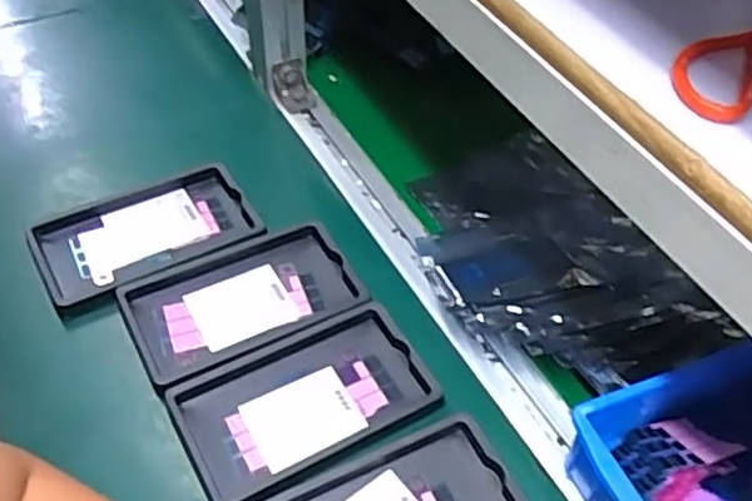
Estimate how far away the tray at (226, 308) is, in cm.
55.4
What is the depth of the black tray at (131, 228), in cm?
58.9
